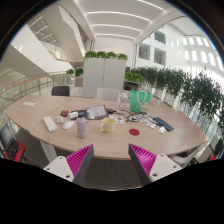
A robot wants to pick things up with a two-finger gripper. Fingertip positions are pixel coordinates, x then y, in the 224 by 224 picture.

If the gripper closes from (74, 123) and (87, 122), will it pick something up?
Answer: Yes

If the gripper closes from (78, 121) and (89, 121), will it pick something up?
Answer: No

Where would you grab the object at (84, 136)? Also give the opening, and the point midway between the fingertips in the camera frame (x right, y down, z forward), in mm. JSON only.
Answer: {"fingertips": [[74, 123], [87, 123]], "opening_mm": 85, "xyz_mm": [-193, 74, 507]}

